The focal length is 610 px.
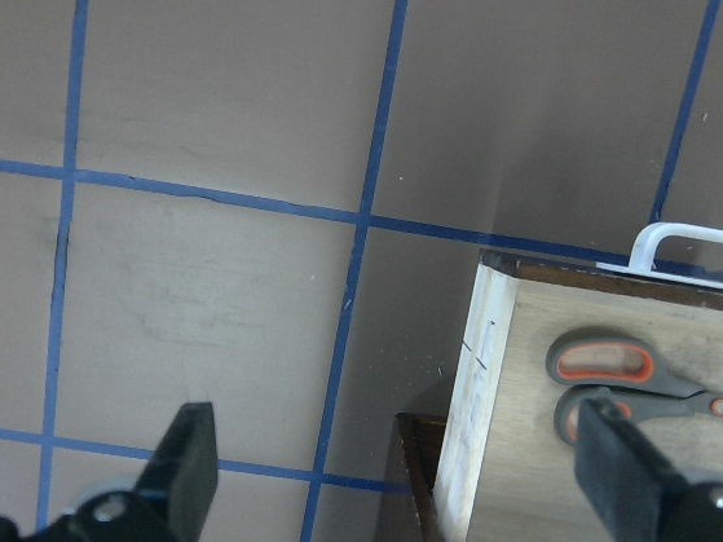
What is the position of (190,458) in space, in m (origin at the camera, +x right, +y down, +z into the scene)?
(-0.035, 0.038, 0.124)

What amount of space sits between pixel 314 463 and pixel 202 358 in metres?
0.137

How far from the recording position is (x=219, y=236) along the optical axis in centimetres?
49.4

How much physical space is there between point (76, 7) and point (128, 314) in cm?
24.4

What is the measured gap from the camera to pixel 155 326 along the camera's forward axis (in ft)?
1.668

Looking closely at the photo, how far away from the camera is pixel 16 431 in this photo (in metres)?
0.524

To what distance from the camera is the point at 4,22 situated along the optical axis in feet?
1.483

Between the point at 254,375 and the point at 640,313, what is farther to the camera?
the point at 254,375

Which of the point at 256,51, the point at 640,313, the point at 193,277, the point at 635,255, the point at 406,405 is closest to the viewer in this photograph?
the point at 635,255

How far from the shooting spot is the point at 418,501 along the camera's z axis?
406 millimetres

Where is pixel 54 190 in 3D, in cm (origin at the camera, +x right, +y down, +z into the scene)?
(-24.6, -6.4, 48.0)

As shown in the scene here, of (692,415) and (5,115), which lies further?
(5,115)

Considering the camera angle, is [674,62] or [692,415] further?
[674,62]

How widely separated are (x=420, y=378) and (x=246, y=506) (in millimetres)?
197

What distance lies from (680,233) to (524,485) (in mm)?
192

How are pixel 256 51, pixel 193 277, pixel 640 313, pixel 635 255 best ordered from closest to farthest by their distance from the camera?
pixel 635 255
pixel 640 313
pixel 256 51
pixel 193 277

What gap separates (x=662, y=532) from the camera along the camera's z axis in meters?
0.090

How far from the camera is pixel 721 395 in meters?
0.411

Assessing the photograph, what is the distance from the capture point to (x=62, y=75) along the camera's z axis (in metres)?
0.462

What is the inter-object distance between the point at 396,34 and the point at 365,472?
374 millimetres

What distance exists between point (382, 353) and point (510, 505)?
16.2 cm

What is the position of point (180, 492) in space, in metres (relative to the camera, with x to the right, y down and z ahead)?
(-0.035, 0.043, 0.116)

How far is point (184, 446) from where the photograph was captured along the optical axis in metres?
0.122
